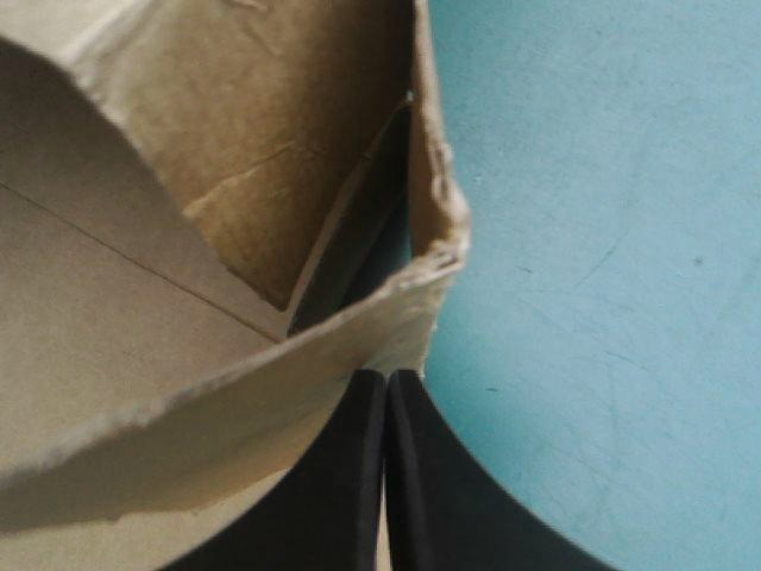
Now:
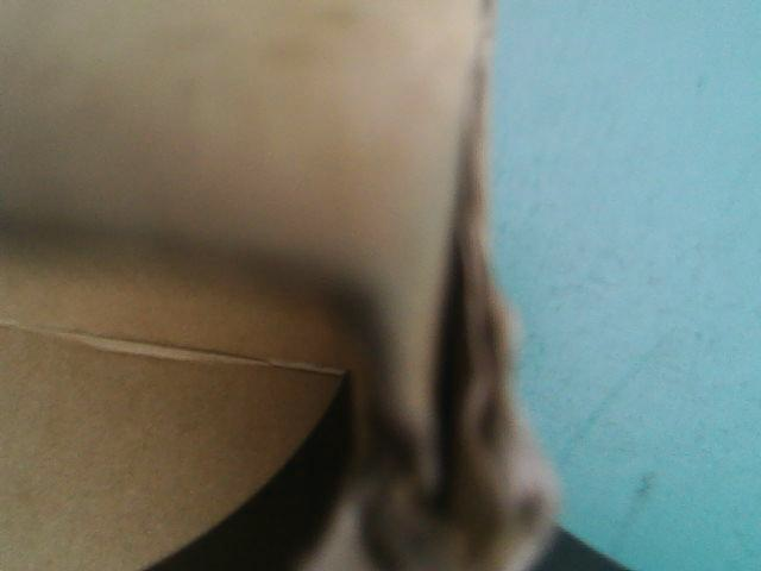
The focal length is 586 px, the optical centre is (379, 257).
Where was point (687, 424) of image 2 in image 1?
out of view
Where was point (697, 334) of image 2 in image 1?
out of view
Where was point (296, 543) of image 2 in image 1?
on the gripper
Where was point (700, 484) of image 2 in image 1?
out of view
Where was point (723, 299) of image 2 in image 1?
out of view
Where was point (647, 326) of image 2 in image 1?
out of view
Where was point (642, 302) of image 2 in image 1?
out of view
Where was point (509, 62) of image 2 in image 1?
out of view
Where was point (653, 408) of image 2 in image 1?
out of view
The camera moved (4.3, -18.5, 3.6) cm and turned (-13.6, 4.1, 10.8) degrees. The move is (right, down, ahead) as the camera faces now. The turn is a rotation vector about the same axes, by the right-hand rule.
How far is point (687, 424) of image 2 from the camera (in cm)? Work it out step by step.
Same point in image 1: out of view, so can't triangulate
Depth by eye ≈ 22.1 cm
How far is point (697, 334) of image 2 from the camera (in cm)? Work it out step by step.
Same point in image 1: out of view, so can't triangulate
Depth by eye ≈ 21.9 cm
